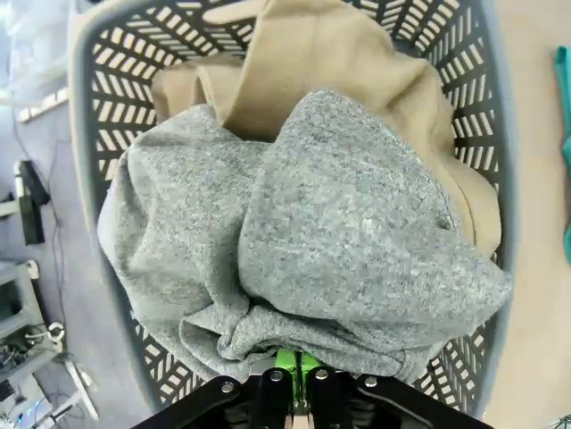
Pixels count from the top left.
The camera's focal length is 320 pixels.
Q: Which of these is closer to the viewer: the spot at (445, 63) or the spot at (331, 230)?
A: The spot at (331, 230).
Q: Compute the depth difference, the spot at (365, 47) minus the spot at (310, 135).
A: 2.6 cm.
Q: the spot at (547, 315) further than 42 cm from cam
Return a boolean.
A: False
